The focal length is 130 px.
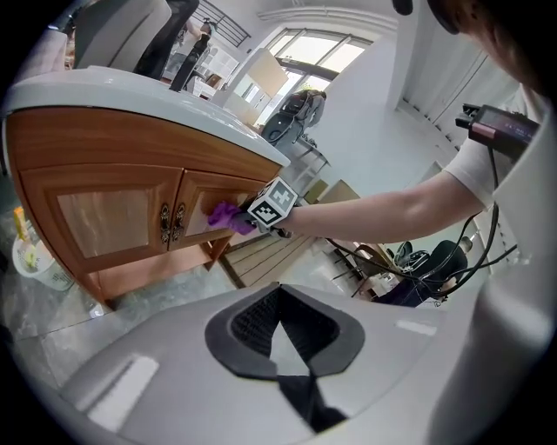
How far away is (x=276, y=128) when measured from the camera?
1447mm

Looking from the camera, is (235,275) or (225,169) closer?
(225,169)

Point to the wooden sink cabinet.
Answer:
[104,208]

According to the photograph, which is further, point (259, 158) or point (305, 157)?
point (305, 157)

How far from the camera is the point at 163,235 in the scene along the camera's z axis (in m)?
0.279

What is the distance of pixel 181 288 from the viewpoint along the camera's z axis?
1.950 ft

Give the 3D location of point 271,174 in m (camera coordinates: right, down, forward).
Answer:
(-0.021, -0.156, 0.427)

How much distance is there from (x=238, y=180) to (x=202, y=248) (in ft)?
1.884

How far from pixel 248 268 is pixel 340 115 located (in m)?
2.901

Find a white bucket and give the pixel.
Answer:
(34, 261)

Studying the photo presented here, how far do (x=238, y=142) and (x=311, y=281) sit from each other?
1.501 m

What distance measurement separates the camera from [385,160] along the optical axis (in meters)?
1.759

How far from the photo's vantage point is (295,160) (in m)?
2.195

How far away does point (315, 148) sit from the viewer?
5.578 feet

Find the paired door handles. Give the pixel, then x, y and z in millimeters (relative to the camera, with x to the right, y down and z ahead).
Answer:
(165,223), at (-274, 8, 263)

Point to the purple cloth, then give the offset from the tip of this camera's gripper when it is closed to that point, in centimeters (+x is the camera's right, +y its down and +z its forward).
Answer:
[226, 215], offset (-16.2, -7.0, 26.6)

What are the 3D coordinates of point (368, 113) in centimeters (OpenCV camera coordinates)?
(163.5, -195.1, 169.6)

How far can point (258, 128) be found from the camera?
6.949ft

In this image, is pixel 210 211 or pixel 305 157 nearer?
pixel 210 211

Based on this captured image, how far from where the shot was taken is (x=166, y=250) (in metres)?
0.328

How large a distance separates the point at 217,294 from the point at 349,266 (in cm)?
237.7
